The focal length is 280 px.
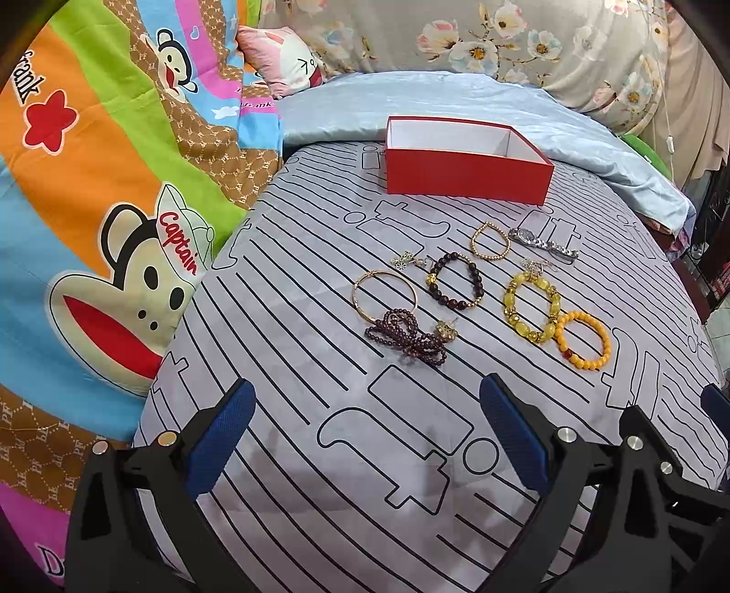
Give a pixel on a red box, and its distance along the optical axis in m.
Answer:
[465,175], 0.315 m

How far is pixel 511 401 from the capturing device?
8.5 cm

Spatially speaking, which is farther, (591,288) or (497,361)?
(591,288)

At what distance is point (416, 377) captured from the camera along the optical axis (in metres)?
0.20

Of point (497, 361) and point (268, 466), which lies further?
point (497, 361)

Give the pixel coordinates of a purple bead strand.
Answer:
(405, 335)

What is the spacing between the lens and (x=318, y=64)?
88.2cm

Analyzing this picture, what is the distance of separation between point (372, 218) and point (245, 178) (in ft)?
0.96

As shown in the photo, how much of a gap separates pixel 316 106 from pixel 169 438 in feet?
2.50

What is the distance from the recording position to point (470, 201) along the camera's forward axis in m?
0.33

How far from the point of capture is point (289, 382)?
199 mm

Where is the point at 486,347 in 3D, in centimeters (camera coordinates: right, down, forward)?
(9.6, 4.1, 20.6)

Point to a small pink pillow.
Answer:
(283,59)

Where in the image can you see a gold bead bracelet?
(474,241)

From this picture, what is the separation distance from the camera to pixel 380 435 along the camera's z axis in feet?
0.56

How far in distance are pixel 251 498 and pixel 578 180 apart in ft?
2.12

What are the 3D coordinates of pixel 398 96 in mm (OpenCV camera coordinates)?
(93, -565, 647)

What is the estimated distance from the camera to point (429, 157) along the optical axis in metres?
0.30

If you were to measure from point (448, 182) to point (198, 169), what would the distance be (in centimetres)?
36.7

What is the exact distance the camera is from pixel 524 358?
0.20m

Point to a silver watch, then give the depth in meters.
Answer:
[542,241], 0.279 meters

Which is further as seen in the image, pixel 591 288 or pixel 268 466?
pixel 591 288

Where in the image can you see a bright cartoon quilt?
(91, 205)
